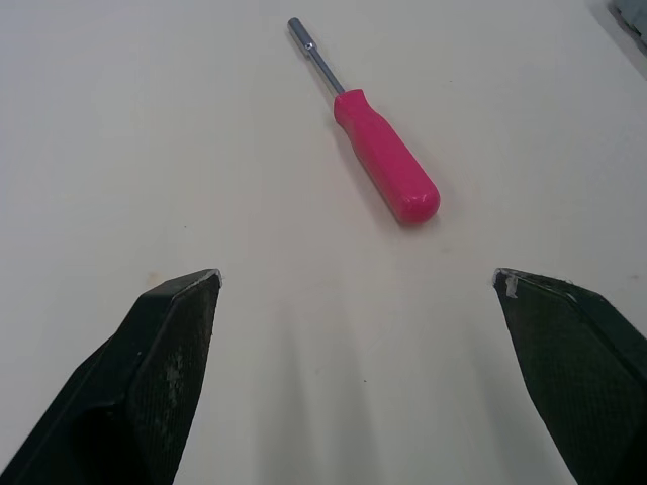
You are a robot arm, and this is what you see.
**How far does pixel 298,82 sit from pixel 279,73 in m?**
0.015 m.

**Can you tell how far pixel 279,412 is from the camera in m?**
0.152 m.

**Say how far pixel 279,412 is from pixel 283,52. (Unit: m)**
0.214 m.

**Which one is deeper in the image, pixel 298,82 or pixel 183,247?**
Pixel 298,82.

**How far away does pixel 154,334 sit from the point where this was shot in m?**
0.064 m.

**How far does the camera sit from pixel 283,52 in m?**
0.254 m.

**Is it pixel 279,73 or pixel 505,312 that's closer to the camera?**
Pixel 505,312.

